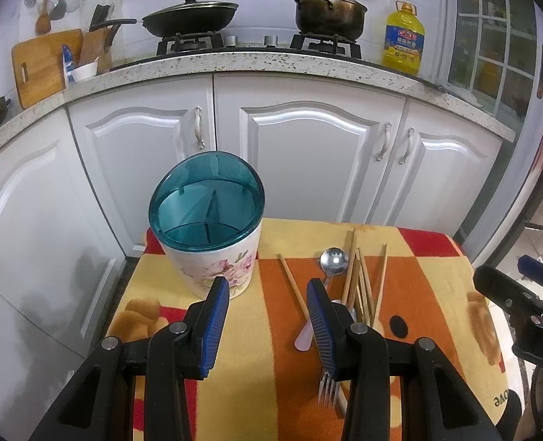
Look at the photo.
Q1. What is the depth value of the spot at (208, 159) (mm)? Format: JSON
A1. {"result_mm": 262}

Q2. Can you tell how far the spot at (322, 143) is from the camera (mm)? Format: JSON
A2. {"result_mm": 534}

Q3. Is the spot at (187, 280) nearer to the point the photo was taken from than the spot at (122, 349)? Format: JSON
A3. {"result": false}

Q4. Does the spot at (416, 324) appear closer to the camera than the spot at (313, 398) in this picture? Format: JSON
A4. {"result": false}

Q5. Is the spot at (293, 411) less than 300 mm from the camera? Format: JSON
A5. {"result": true}

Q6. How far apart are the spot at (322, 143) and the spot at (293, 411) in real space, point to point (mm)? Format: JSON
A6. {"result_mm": 530}

